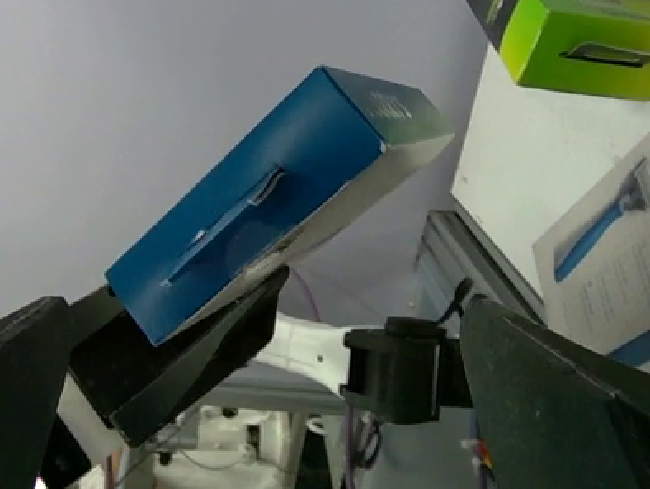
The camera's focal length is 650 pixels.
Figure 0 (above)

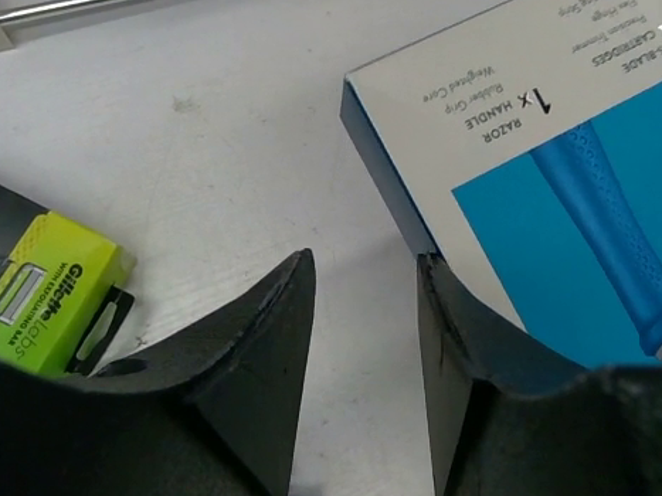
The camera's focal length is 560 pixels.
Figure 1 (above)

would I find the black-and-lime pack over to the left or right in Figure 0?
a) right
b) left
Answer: a
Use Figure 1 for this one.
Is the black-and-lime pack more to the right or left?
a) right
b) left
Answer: b
